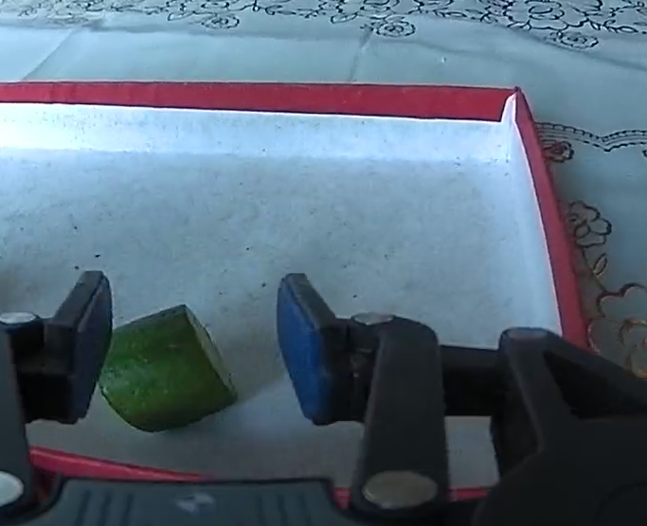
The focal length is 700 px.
**Question:** Which is the far one, point 457,112 or point 614,17?
**Answer:** point 614,17

**Question:** Which is the far one, point 562,95 or point 231,162?
**Answer:** point 562,95

**Question:** Which is the far one, point 52,85 or point 379,463?
**Answer:** point 52,85

**Question:** Check: point 67,91 nearer than 10 centimetres to camera? (Y/N)
**Answer:** N

**Question:** Now find how far point 231,162 is from point 67,91. Give it in cm. A rough figure will do. Just the number.
**Answer:** 9

**Question:** If you stretched a string from point 562,95 straight to point 52,85, how long would it be? Give it in cm. A rough figure will do. Just the number.
**Answer:** 26

